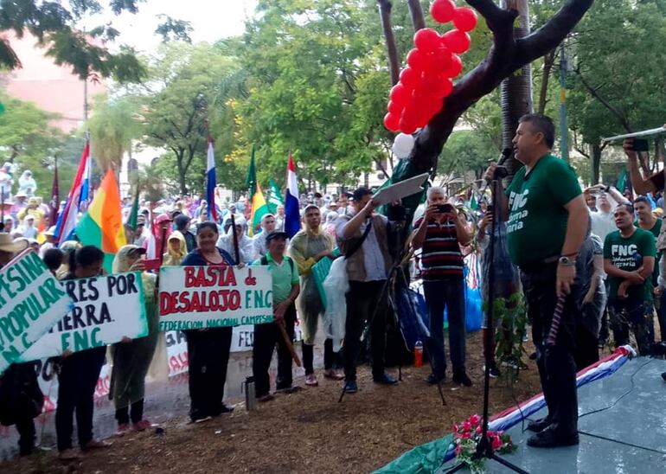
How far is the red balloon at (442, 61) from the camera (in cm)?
548.8
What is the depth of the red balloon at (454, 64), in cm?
559.0
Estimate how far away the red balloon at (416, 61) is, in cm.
551.2
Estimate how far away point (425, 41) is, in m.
5.473
